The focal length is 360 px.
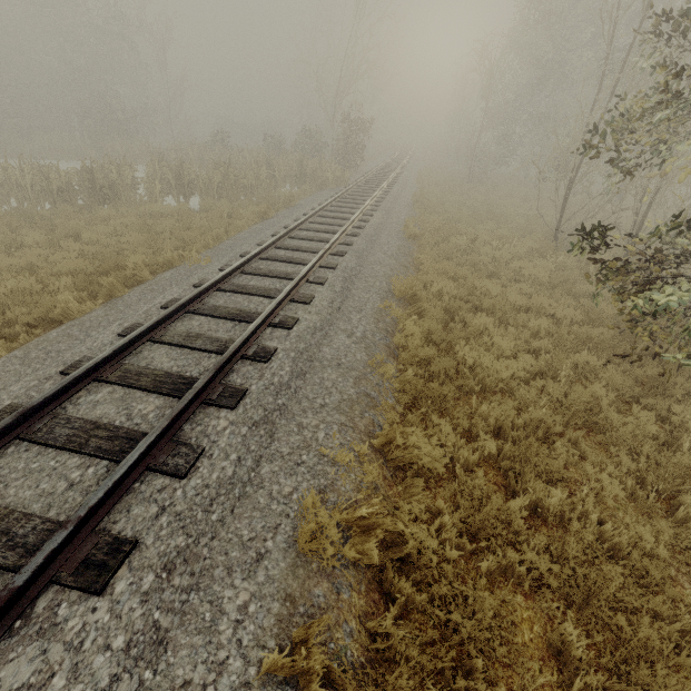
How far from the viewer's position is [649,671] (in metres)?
2.70

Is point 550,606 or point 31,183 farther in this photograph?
point 31,183

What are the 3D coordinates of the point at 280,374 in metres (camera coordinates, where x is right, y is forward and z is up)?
(-0.92, 5.08, -0.41)

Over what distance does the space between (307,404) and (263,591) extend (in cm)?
224

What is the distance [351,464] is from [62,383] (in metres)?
3.57

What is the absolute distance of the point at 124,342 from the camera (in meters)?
5.07

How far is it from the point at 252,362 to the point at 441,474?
118 inches

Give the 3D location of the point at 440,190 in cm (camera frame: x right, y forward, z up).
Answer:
(588, 2210, 965)

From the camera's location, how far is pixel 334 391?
5029mm

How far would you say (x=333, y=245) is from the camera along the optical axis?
33.1 feet

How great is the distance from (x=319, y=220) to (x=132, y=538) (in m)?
11.3

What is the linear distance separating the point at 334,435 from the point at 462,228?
12082 mm

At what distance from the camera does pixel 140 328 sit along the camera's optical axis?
540cm

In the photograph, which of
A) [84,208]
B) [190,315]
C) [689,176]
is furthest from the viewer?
[84,208]

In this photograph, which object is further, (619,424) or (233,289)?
(233,289)

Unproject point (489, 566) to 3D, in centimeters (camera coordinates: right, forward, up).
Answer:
(139, 348, -215)

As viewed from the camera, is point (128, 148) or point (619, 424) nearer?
point (619, 424)

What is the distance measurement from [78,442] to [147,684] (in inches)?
93.8

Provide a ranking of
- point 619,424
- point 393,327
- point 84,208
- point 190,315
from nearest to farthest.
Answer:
point 619,424 → point 190,315 → point 393,327 → point 84,208

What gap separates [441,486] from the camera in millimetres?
4416

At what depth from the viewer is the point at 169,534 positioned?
307cm

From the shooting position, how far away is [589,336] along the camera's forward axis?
274 inches

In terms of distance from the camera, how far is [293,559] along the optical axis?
123 inches
